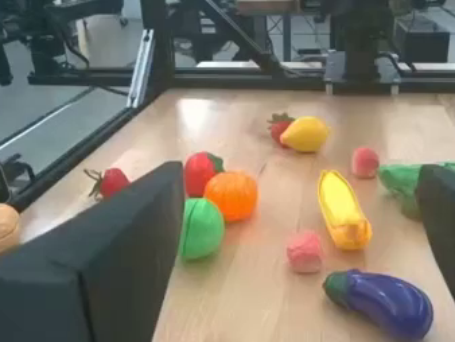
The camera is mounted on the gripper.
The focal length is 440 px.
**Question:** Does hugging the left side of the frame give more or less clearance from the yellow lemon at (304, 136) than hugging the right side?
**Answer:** more

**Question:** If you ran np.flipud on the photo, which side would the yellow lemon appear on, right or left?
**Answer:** right

